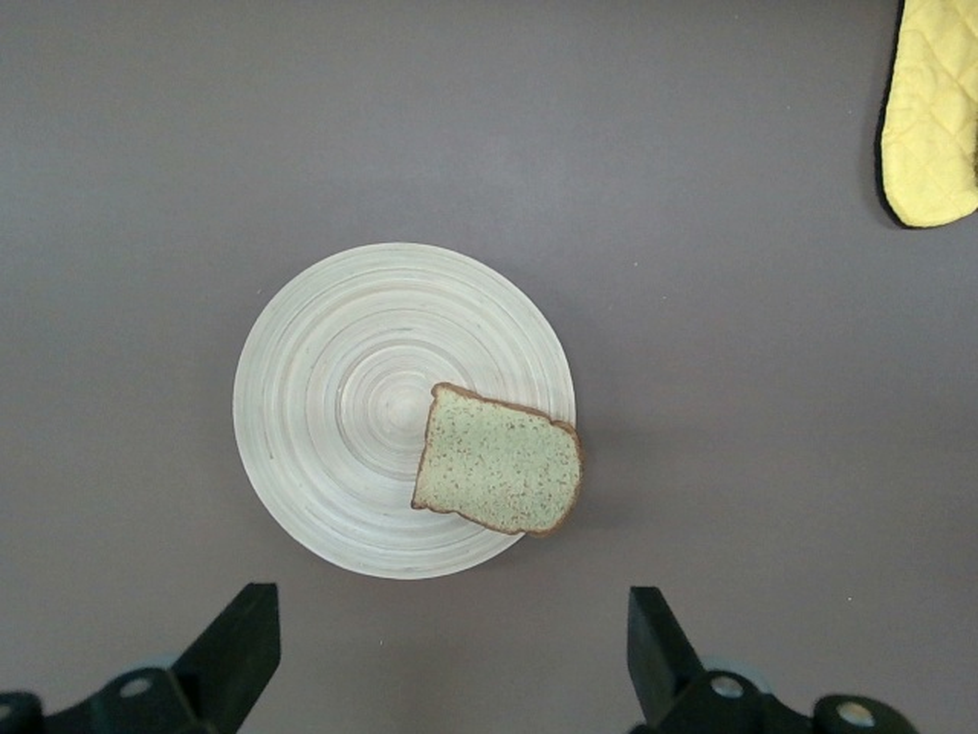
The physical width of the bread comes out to 0.139 m.
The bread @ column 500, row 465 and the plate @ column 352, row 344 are 0.171 m apart.
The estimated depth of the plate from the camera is 0.532 m.
